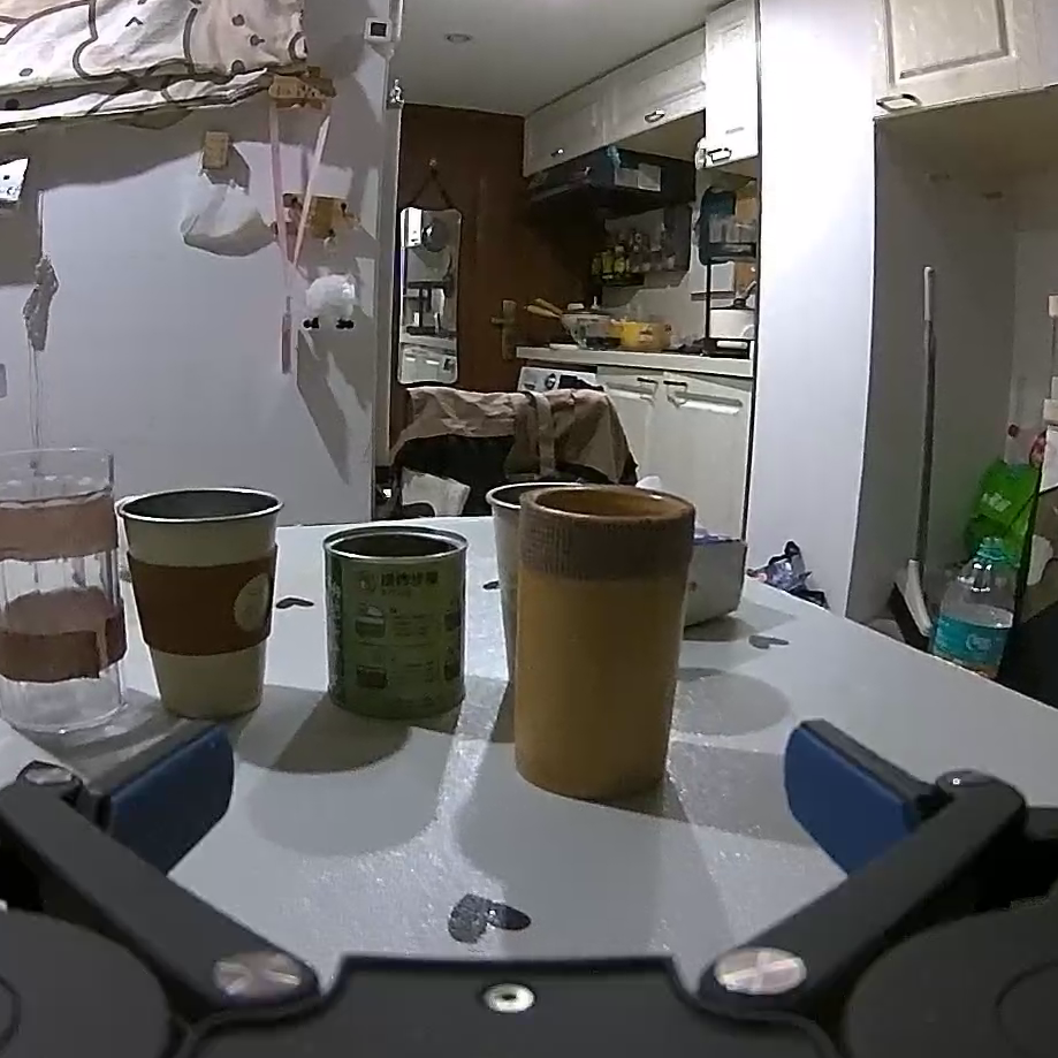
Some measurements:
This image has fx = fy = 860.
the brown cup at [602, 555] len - 131 millimetres
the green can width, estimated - 65 millimetres
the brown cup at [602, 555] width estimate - 65 millimetres
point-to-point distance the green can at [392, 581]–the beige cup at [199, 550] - 89 millimetres
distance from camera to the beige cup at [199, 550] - 365 millimetres
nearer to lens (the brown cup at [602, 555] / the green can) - The brown cup
